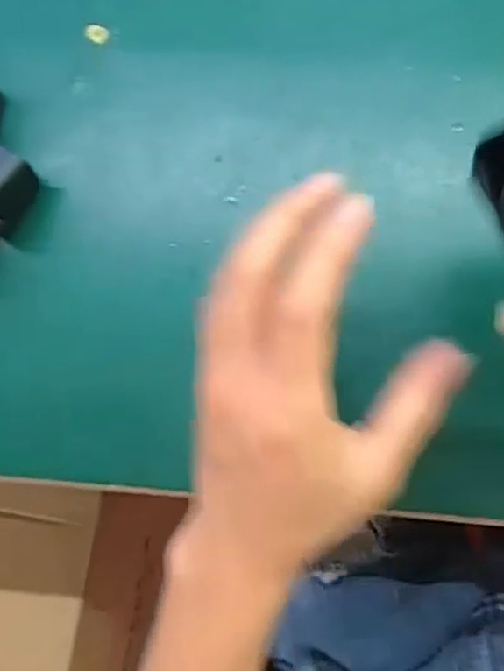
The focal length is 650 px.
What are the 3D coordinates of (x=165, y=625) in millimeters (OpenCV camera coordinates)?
(-36, 123, 296)

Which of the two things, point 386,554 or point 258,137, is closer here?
point 258,137

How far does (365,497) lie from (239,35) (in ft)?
0.897

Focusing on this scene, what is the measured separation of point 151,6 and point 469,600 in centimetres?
43.1

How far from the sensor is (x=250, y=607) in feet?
0.857

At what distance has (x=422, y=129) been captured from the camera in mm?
339

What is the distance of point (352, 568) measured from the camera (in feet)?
1.464

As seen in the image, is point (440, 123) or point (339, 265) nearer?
point (339, 265)

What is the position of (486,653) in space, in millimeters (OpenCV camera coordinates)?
(142, 190, 402)

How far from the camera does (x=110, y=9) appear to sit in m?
0.387

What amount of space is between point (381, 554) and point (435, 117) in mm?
284

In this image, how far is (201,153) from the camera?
0.360 metres

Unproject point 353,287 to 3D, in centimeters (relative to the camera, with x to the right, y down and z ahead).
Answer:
(5.6, -2.7, 35.3)

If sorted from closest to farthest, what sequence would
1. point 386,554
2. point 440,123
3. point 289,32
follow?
point 440,123 < point 289,32 < point 386,554

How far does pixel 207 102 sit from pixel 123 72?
5.5cm

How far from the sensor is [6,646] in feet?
2.285

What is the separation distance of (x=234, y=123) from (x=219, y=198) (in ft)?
0.145

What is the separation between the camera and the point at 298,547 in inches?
10.17

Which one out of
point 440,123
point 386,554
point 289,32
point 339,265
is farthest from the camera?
point 386,554

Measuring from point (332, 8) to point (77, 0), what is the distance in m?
0.158

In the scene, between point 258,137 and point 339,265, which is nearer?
point 339,265

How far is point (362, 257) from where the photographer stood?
0.351 meters

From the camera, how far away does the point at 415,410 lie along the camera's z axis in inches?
10.04
